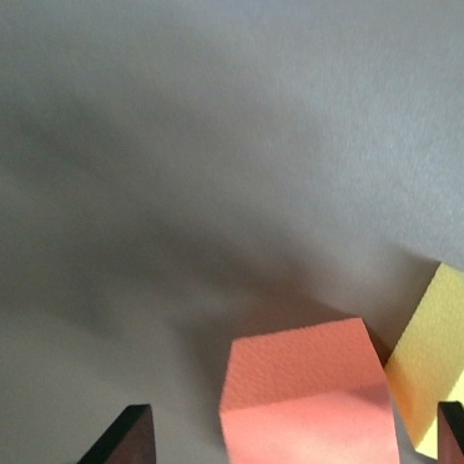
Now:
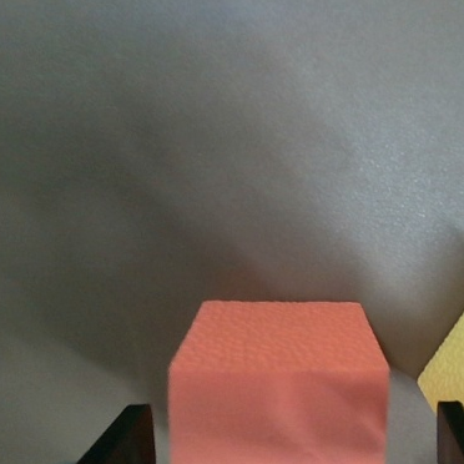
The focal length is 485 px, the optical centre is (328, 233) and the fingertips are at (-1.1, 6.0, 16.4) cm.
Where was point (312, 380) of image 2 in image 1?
[328, 400]
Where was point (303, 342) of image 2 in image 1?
[319, 367]
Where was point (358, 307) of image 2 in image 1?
[360, 322]
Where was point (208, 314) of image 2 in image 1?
[240, 354]
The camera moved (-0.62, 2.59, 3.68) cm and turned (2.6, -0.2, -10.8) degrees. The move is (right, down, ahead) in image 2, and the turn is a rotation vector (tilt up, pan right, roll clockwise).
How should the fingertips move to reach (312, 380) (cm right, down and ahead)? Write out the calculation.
Match in image 1: (328, 400)
Lens distortion: small
Without the rotation = (328, 400) rotated by (-2.6, 0.2, 10.8) degrees = (296, 422)
Shift in y = 422 - 380 = 42 px
Pixels from centre = 422 - 233 = 189 px
Depth = (focal length * move down - pixels from centre * move ahead) / shift = (485 * 2.59 - 189 * 3.68) / 42 = (1256.15 - 695.52) / 42 = 560.63 / 42 = 13.3 cm
Right of the camera = (x - centre x) * depth / focal length = (312 - 328) * 13.3 / 485 = -0.4 cm
Down from the camera = (y - centre y) * depth / focal length = (380 - 233) * 13.3 / 485 = 4.0 cm
Offset = (right, down, depth) - fingertips = (-0.4, 4.0, 13.3) - (-1.1, 6.0, 16.4) = (0.7, -2.0, -3.1) cm
Is that point where the fingertips would close? no
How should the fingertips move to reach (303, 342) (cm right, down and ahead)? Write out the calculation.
Match in image 1: (319, 367)
Lens distortion: small
Without the rotation = (319, 367) rotated by (-2.6, 0.2, 10.8) degrees = (293, 387)
Shift in y = 387 - 342 = 45 px
Pixels from centre = 387 - 233 = 154 px
Depth = (focal length * move down - pixels from centre * move ahead) / shift = (485 * 2.59 - 154 * 3.68) / 45 = (1256.15 - 566.72) / 45 = 689.43 / 45 = 15.3 cm
Right of the camera = (x - centre x) * depth / focal length = (303 - 328) * 15.3 / 485 = -0.8 cm
Down from the camera = (y - centre y) * depth / focal length = (342 - 233) * 15.3 / 485 = 3.4 cm
Offset = (right, down, depth) - fingertips = (-0.8, 3.4, 15.3) - (-1.1, 6.0, 16.4) = (0.3, -2.6, -1.1) cm
Is that point where the fingertips would close? no
